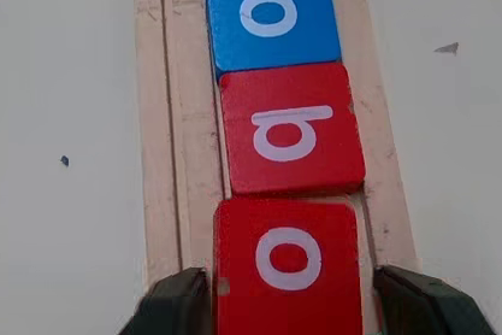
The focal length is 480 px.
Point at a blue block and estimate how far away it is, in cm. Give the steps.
Location: (271, 12)
Endpoints: (209, 21), (332, 6)
Apparent size = sqrt((332 - 209)^2 + (21 - 6)^2) = 124 px
Actual size ≈ 2.9 cm
Distance = focal length * actual size / apparent size = 480 * 2.9 / 124 = 11.2 cm
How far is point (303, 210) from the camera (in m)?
0.10
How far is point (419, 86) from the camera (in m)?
0.12
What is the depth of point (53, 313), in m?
0.11
